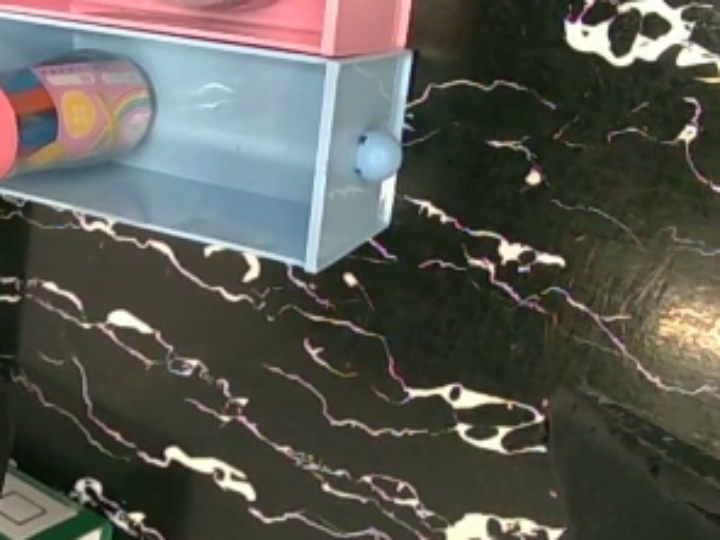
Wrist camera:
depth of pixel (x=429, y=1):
38 centimeters
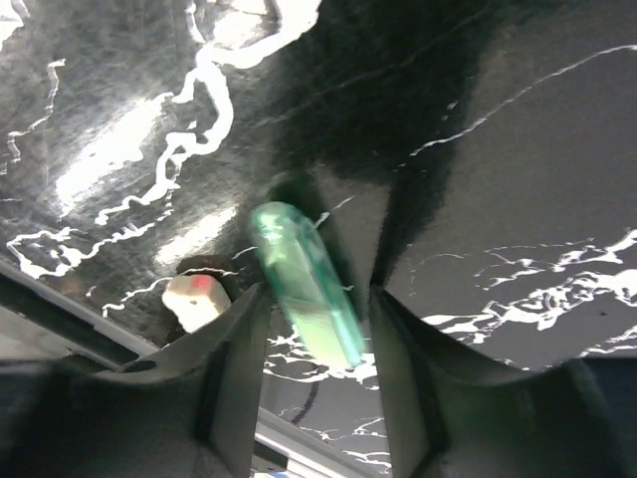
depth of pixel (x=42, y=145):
12 centimeters
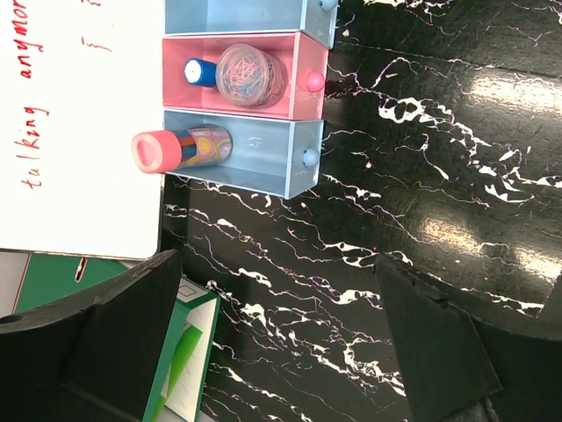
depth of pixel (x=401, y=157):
35 centimeters
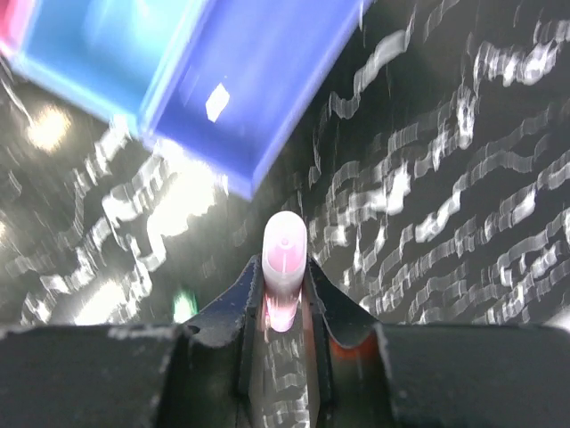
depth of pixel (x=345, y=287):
35 centimeters
